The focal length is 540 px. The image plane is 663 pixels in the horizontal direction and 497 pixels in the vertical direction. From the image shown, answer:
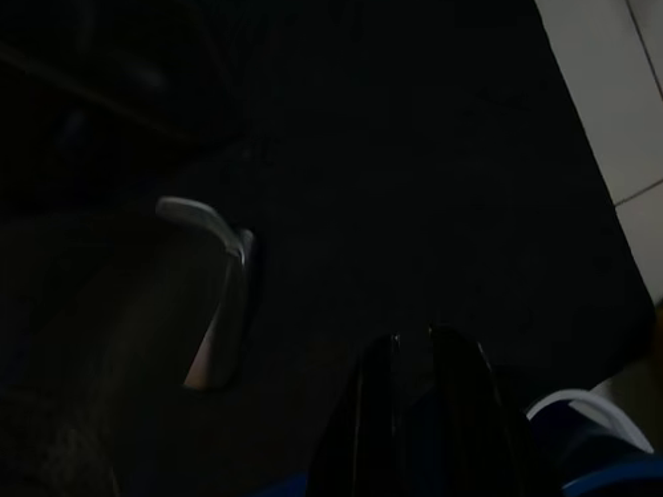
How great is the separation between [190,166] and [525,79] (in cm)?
40.4

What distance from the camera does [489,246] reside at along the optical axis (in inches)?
25.10

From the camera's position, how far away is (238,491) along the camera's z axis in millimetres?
640

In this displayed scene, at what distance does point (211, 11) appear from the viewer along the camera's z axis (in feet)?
1.885

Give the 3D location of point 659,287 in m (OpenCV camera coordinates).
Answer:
(0.427, 0.051, 0.670)

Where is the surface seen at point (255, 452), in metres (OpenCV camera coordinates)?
(-0.086, 0.235, 0.636)

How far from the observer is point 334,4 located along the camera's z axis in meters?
0.589

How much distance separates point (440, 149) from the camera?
61.9cm

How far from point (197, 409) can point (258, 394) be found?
0.070 m

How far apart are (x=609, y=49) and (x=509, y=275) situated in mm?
309

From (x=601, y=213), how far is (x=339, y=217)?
1.089 ft

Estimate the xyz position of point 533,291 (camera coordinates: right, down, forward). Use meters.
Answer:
(0.250, 0.053, 0.650)

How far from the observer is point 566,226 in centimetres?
64.8

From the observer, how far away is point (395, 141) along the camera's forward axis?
61.3 cm

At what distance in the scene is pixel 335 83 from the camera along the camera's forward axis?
599 mm

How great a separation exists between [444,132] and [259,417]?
394 millimetres

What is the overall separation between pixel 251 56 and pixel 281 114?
7.0cm

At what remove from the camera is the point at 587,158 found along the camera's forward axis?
2.112ft
